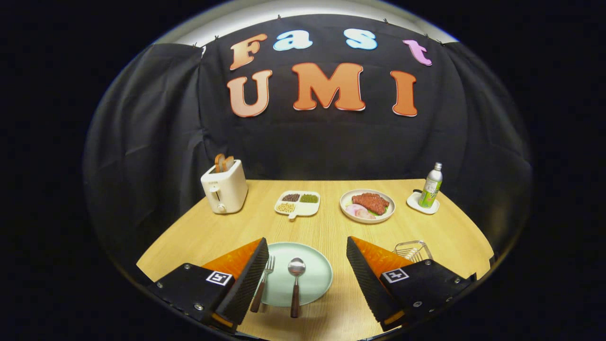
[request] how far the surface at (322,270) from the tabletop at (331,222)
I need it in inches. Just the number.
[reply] 7.8
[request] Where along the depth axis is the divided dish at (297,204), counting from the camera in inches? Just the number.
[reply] 21.3
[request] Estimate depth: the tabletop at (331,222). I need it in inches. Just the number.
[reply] 18.1
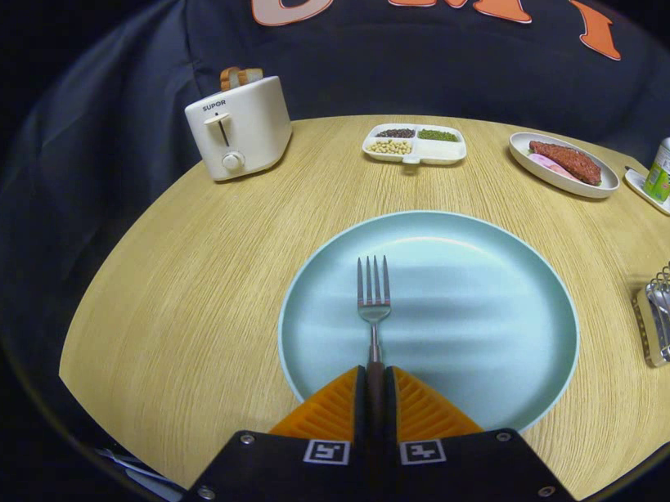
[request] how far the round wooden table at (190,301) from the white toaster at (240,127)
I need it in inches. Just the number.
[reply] 10.5
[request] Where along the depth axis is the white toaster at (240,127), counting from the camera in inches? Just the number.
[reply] 12.7
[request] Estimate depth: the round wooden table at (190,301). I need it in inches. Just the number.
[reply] 8.9
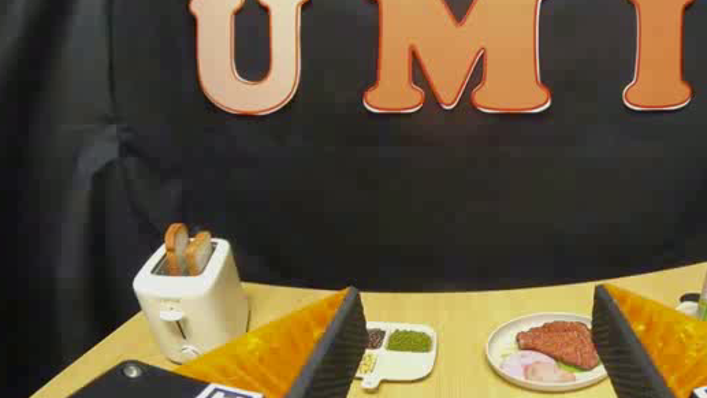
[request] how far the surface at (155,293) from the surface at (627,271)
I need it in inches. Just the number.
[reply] 34.7
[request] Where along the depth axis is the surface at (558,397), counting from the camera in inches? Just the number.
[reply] 19.0
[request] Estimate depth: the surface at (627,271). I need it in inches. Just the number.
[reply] 32.6
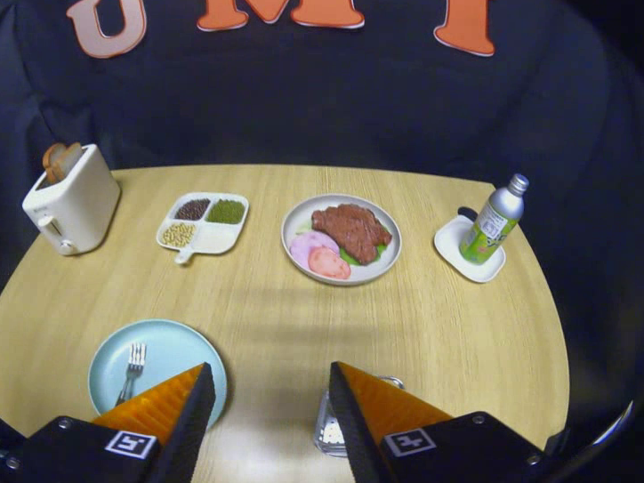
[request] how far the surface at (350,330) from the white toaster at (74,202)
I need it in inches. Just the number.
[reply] 20.2
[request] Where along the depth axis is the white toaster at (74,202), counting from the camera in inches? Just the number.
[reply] 14.4
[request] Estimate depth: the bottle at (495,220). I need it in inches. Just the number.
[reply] 15.2
